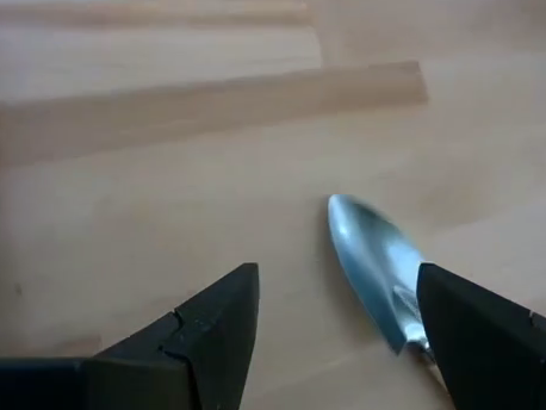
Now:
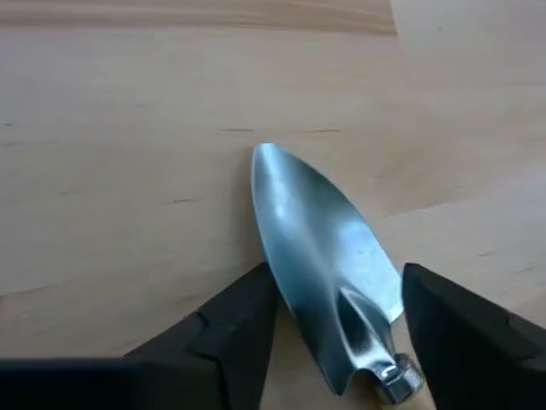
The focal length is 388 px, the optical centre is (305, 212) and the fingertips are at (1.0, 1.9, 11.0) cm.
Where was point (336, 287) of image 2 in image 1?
[390, 286]
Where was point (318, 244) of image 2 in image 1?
[375, 259]
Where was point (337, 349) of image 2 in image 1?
[394, 326]
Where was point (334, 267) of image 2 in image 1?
[387, 273]
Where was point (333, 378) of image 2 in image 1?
[392, 345]
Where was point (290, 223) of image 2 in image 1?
[356, 244]
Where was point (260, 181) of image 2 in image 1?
[337, 218]
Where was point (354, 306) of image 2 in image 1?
[402, 298]
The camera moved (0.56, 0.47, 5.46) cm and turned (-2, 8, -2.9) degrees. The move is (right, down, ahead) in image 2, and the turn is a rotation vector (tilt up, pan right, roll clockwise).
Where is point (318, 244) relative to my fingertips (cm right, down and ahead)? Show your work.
In image 1: (375, 259)
Lens distortion: small
With the camera's turn undone = (375, 259) rotated by (2, -8, 2.9) degrees = (318, 247)
Disparity in y = 247 - 244 = 3 px, too small to triangulate
Depth by eye ≈ 9.6 cm
Right of the camera = (x - centre x) · depth / focal length = (318 - 305) · 9.6 / 388 = 0.3 cm
Down from the camera = (y - centre y) · depth / focal length = (244 - 212) · 9.6 / 388 = 0.8 cm
Offset = (right, down, depth) - fingertips = (0.3, 0.8, 9.6) - (1.0, 1.9, 11.0) = (-0.7, -1.1, -1.4) cm
Between the fingers? maybe
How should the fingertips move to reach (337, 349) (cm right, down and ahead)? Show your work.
In image 1: (394, 326)
Lens distortion: small
With the camera's turn undone = (394, 326) rotated by (2, -8, 2.9) degrees = (333, 312)
Disparity in y = 312 - 349 = -37 px
Pixels from centre = 312 - 212 = 100 px
Depth = (focal length · move down - pixels from centre · move ahead) / disparity = (388 · 0.47 - 100 · 5.46) / (-37) = (182.36 - 546) / (-37) = -363.64 / (-37) = 9.8 cm
Right of the camera = (x - centre x) · depth / focal length = (337 - 305) · 9.8 / 388 = 0.8 cm
Down from the camera = (y - centre y) · depth / focal length = (349 - 212) · 9.8 / 388 = 3.5 cm
Offset = (right, down, depth) - fingertips = (0.8, 3.5, 9.8) - (1.0, 1.9, 11.0) = (-0.2, 1.6, -1.2) cm
Between the fingers? maybe
